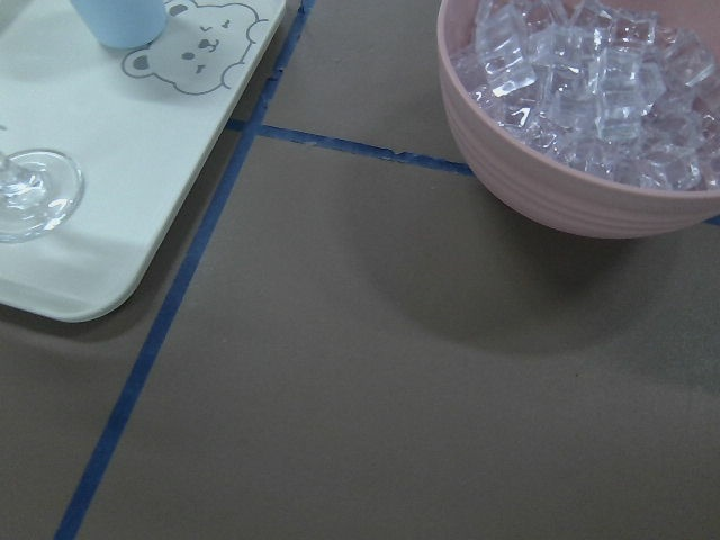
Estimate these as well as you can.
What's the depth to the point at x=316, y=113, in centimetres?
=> 37.0 centimetres.
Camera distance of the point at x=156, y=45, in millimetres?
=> 399 millimetres.
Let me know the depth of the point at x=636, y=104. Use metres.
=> 0.282 metres.
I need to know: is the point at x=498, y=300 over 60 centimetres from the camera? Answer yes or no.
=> No.
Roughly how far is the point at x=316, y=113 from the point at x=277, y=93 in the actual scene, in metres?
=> 0.034 metres.
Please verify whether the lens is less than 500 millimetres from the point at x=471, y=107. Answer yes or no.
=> Yes.
